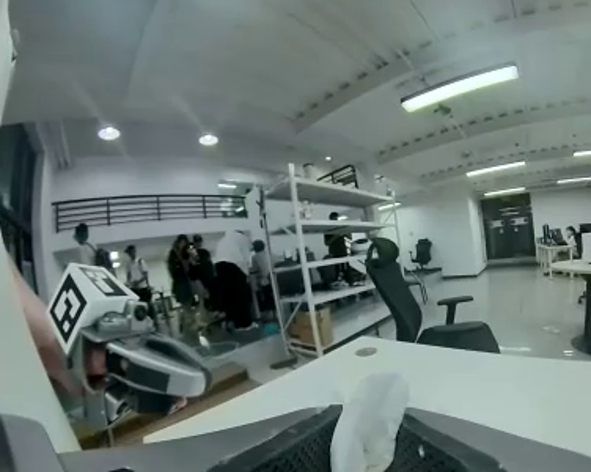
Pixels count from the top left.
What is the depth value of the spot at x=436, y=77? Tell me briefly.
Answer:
About 2.13 metres from the camera.
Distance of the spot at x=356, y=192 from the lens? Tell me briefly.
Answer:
Around 2.96 metres.
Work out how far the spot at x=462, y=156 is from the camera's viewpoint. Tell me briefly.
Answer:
4.20 metres, roughly.
